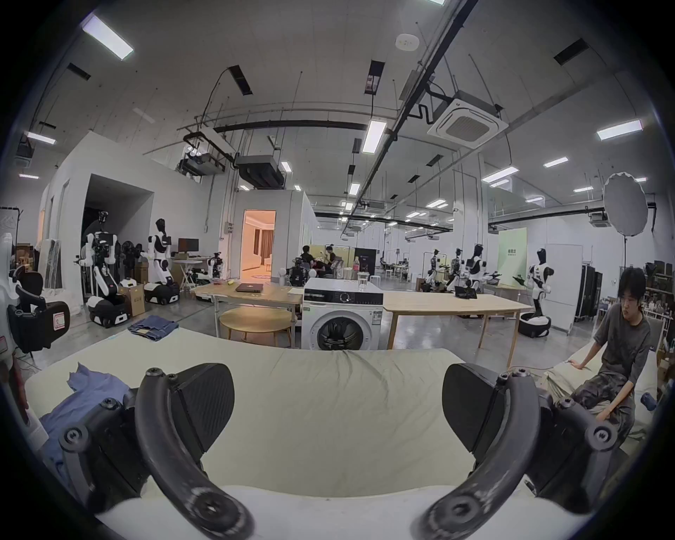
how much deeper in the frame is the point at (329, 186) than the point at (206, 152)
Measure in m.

I'd say 4.08 meters.

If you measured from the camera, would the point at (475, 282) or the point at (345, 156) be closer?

The point at (475, 282) is closer.

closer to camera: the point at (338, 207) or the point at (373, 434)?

Pretty sure it's the point at (373, 434).

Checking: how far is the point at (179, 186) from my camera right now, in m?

Its depth is about 3.99 meters.

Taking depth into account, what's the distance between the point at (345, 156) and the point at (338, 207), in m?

Approximately 2.21 meters.

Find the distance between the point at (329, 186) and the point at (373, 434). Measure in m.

They're about 8.78 meters apart.

